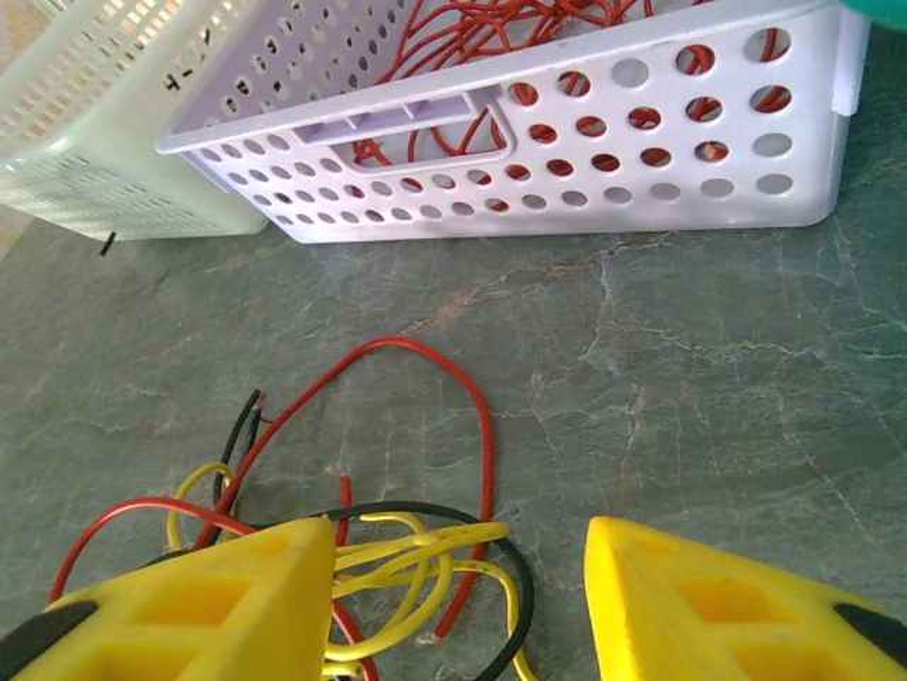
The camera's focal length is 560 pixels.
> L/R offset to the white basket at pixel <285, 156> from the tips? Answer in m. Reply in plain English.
Relative to the jaws, the side-to-side position of the white basket at pixel <285, 156> is 0.068 m to the left.
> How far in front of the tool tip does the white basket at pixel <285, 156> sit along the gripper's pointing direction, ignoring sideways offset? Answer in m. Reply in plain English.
The remaining forward travel before the fingers are even with the white basket at pixel <285, 156> is 0.155 m.
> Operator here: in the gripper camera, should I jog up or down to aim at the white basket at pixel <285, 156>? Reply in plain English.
In this camera frame, the fingers aim at the white basket at pixel <285, 156> once they move up.
